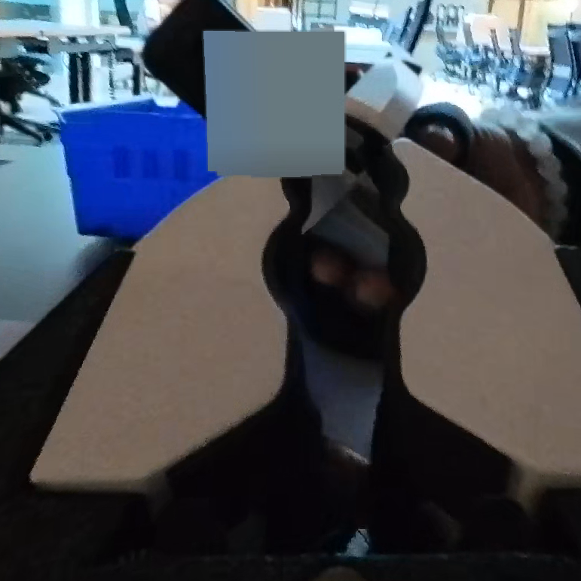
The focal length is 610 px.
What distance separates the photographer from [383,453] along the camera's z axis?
0.27m

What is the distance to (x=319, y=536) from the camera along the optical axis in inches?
9.06

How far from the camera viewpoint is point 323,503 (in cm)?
23.7

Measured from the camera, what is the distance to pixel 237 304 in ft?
0.29

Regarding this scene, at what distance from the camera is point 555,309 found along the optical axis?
0.08 metres

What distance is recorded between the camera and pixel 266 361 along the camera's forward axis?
7.9 centimetres

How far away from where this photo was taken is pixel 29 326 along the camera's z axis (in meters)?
0.38

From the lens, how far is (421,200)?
10.2 cm

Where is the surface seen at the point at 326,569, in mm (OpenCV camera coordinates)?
(4, 23, 57)

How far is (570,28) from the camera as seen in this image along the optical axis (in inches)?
145.73

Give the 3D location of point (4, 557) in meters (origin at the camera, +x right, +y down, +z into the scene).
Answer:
(-0.026, 0.024, 0.065)
